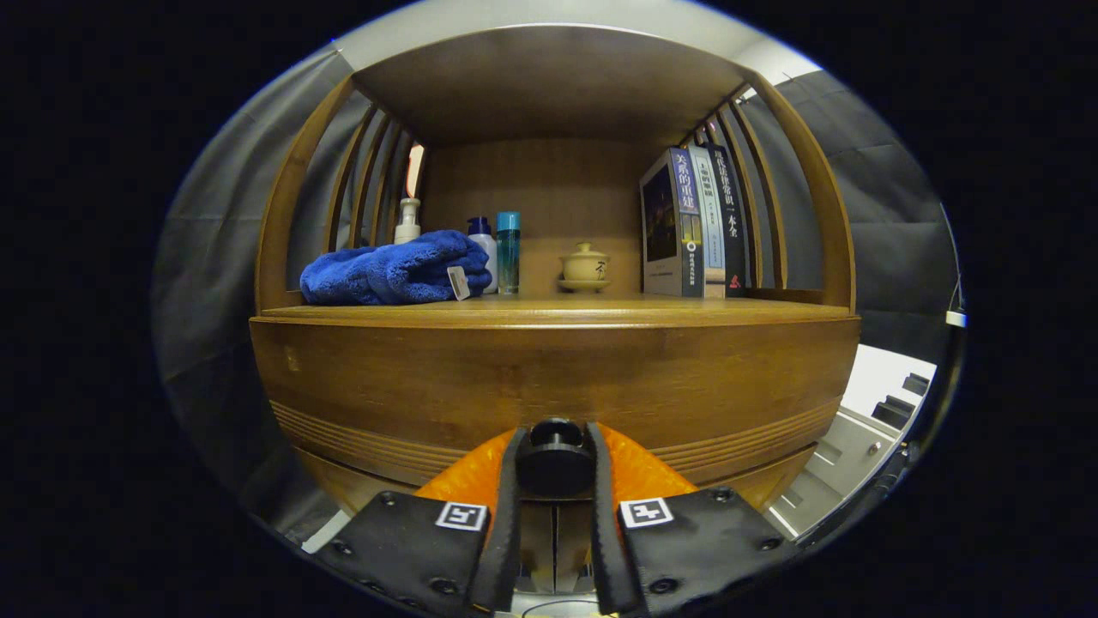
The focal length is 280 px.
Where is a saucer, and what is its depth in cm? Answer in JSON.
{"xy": [585, 286], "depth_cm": 43.5}
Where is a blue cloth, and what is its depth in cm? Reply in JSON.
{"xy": [390, 273], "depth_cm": 18.1}
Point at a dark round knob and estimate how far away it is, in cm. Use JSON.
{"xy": [554, 464], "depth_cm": 11.1}
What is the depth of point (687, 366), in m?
0.15
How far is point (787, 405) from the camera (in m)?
0.16
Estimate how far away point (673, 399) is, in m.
0.16
